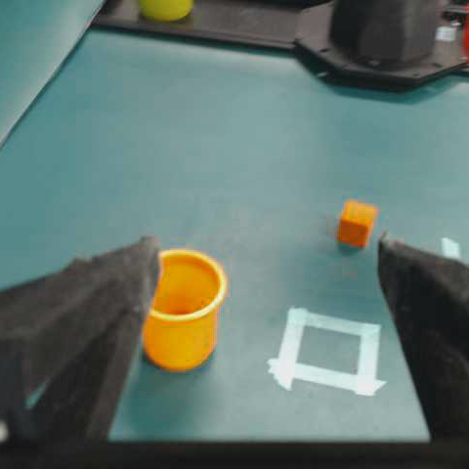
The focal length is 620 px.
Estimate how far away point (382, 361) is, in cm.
42.6
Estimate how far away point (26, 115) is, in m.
0.631
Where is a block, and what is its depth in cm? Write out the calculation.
Position in the image: (357, 223)
Opposite edges: (349, 246), (362, 203)
Size in the image = sqrt((362 - 349)^2 + (246 - 203)^2) = 45 px
Real size: about 3.7 cm
Distance = focal length * real size / size in the image = 620 * 3.7 / 45 = 51.0 cm
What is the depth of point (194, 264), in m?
0.423
